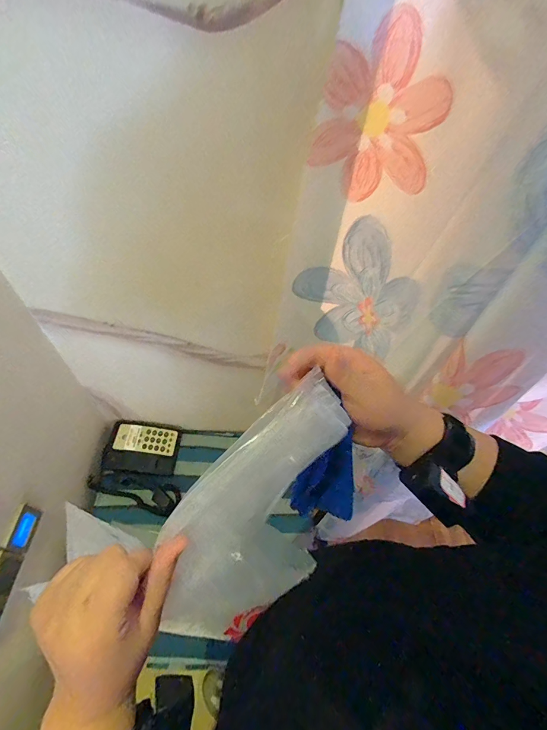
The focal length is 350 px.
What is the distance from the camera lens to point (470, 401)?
1.390ft

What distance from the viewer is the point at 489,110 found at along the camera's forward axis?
324mm

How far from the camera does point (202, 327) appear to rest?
780 millimetres

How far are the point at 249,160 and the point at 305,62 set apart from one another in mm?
134

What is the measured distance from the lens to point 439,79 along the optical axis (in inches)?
14.04

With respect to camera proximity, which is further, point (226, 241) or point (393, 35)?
point (226, 241)

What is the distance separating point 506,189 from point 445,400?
244mm

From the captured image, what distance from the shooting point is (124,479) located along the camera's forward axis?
104.1cm

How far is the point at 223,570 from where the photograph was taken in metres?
0.282

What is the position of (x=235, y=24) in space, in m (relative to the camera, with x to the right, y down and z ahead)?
(-0.040, -0.364, 0.370)

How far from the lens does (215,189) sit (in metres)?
0.533

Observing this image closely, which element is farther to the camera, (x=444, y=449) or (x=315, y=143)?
(x=315, y=143)

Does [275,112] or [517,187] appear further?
[275,112]

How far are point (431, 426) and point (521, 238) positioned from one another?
175 millimetres

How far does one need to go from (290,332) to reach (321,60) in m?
0.460

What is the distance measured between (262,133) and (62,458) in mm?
915

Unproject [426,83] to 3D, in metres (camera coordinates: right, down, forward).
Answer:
(0.162, -0.298, 0.367)

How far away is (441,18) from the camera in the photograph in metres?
0.327

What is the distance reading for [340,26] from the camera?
359mm

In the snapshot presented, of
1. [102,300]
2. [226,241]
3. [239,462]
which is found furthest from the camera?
[102,300]

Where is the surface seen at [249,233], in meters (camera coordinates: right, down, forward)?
(-0.041, -0.223, 0.587)

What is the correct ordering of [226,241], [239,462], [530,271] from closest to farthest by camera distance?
[239,462], [530,271], [226,241]

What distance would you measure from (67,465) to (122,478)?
0.525ft
